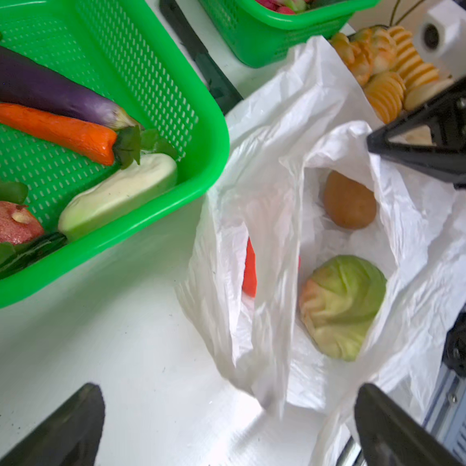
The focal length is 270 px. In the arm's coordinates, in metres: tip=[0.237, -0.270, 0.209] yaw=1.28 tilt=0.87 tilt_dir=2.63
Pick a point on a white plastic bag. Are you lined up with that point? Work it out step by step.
White plastic bag: pixel (432, 261)
Going straight down, the gripper lands at: (178, 374)
Offset right in the picture ≈ 0.213 m
Offset up in the picture ≈ 0.089 m
Picture right, in the arm's axes = (cos(yaw), sin(yaw)) = (cos(1.28), sin(1.28)) = (0.287, 0.958)
Picture up, in the arm's axes = (-sin(yaw), cos(yaw)) = (-0.958, 0.287)
Move = offset right * picture right + offset up * picture up = 0.213 * (0.287, 0.958) + 0.089 * (-0.958, 0.287) = (-0.024, 0.230) m
New position = tip + move = (0.237, -0.270) + (-0.024, 0.230) = (0.213, -0.040) m
Distance to move = sqrt((-0.024)^2 + 0.230^2) = 0.231 m
Lined up (within 0.02 m)? 0.231 >= 0.02, so no
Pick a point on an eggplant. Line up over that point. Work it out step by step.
Eggplant: pixel (18, 78)
Going straight down, the gripper lands at: (178, 374)
Offset right in the picture ≈ -0.179 m
Offset up in the picture ≈ 0.255 m
Picture right, in the arm's axes = (cos(yaw), sin(yaw)) = (cos(1.28), sin(1.28)) = (0.287, 0.958)
Picture up, in the arm's axes = (-sin(yaw), cos(yaw)) = (-0.958, 0.287)
Move = offset right * picture right + offset up * picture up = -0.179 * (0.287, 0.958) + 0.255 * (-0.958, 0.287) = (-0.296, -0.098) m
New position = tip + move = (0.237, -0.270) + (-0.296, -0.098) = (-0.059, -0.368) m
Distance to move = sqrt((-0.296)^2 + (-0.098)^2) = 0.312 m
Lined up to begin with (within 0.02 m)? 0.312 >= 0.02, so no
